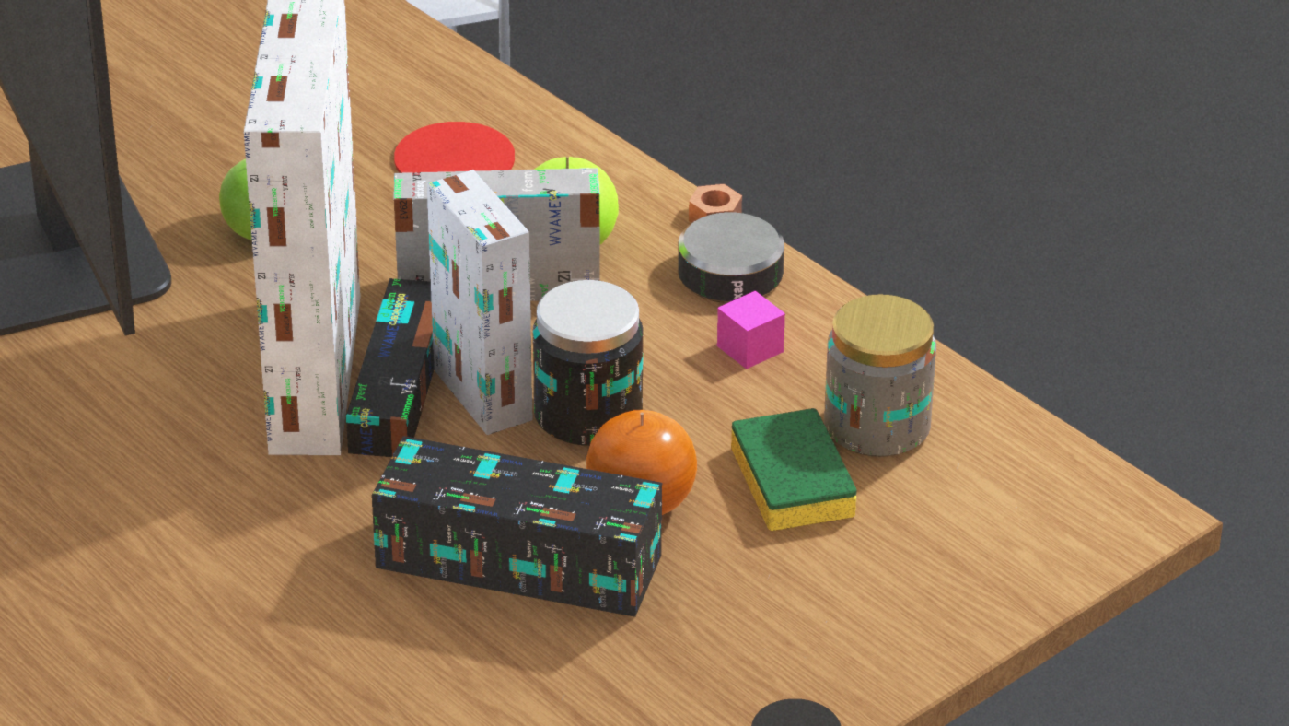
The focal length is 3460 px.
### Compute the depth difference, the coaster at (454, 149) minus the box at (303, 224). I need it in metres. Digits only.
0.45

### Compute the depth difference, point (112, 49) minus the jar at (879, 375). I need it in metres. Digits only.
0.50

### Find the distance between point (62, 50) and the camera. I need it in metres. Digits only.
2.49

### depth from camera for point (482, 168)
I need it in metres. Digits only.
2.90

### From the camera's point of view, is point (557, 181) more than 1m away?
yes

